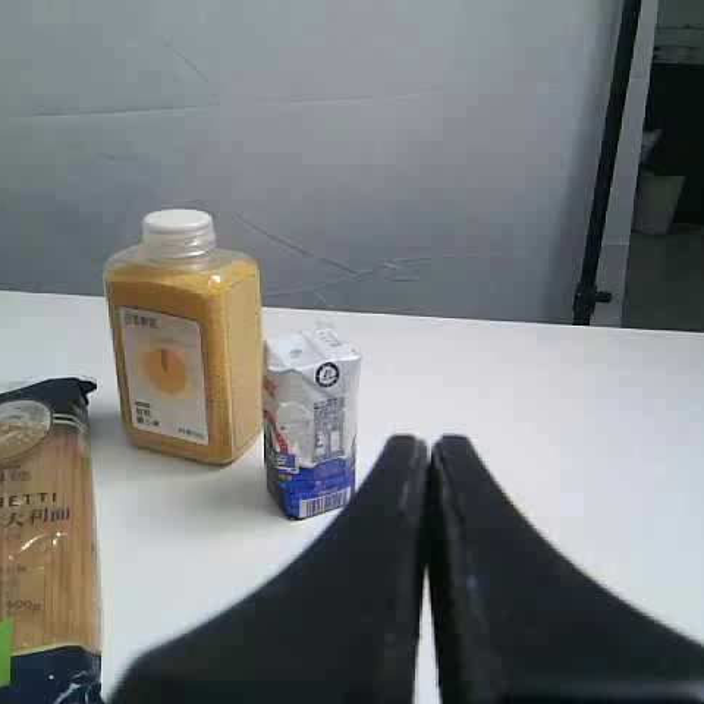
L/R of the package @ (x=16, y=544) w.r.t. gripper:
Left
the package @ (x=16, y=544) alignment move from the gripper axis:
Left 0.199 m, then down 0.158 m
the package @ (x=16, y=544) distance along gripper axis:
0.205 m
